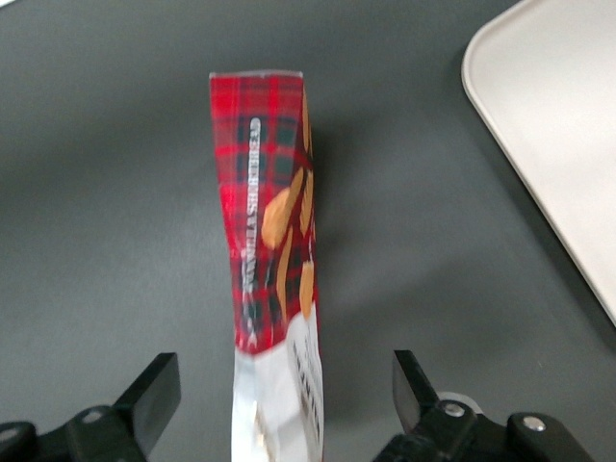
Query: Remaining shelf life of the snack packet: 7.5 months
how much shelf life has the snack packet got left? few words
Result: 7.5 months
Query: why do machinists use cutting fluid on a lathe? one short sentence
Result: It cools and lubricates the cutting tool and workpiece.
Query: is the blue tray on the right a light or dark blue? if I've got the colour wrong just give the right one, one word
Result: Cream
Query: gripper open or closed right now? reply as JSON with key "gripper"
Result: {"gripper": "open"}
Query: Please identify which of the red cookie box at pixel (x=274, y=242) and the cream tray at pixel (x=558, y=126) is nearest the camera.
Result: the red cookie box
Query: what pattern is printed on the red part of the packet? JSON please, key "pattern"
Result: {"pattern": "plaid"}
